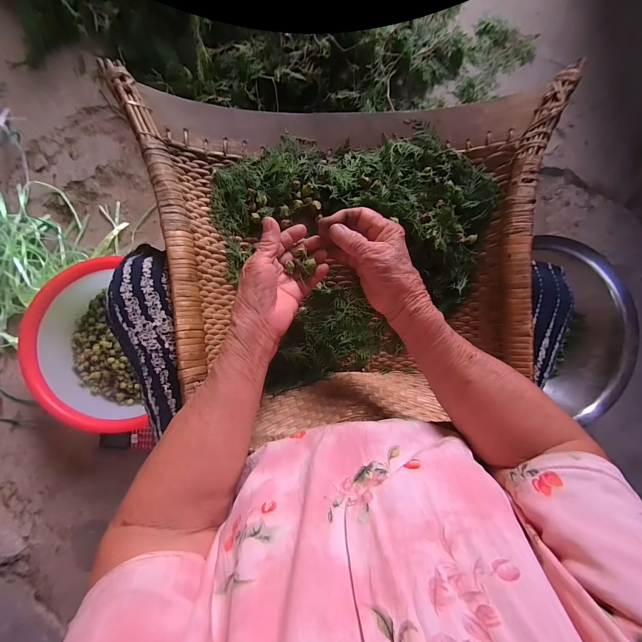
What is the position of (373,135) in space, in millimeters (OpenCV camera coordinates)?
(73, -256, 391)

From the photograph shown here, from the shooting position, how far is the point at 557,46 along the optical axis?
809mm

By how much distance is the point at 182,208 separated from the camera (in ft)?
1.042

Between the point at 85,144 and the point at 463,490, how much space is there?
3.377 feet

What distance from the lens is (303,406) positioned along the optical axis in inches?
15.12

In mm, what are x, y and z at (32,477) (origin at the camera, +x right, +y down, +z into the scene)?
(-685, 372, 672)

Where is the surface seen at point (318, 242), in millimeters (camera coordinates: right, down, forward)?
(-3, -96, 344)

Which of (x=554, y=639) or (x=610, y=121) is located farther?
(x=610, y=121)

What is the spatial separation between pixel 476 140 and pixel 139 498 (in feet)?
1.748

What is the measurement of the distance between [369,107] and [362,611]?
36.13 inches

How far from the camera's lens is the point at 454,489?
217mm

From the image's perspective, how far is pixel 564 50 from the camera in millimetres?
802

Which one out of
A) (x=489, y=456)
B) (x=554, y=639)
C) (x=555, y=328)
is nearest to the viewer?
(x=554, y=639)

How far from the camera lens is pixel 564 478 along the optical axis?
21.6cm

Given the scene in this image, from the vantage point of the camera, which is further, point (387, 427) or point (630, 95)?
point (630, 95)

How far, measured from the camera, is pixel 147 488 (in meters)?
0.227

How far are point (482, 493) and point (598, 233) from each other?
0.992 meters

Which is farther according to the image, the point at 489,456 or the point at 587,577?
the point at 489,456

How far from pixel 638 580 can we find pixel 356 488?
0.166 metres

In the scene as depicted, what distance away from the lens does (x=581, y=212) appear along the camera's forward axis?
2.700ft

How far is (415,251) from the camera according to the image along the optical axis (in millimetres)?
364

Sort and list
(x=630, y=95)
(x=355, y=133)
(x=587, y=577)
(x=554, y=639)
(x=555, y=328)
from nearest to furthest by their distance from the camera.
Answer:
(x=554, y=639)
(x=587, y=577)
(x=555, y=328)
(x=355, y=133)
(x=630, y=95)

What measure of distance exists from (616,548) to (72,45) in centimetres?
125.5
